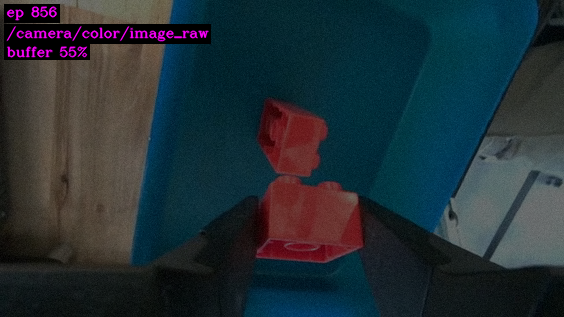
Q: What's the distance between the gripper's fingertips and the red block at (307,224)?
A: I'd put it at 1.7 centimetres.
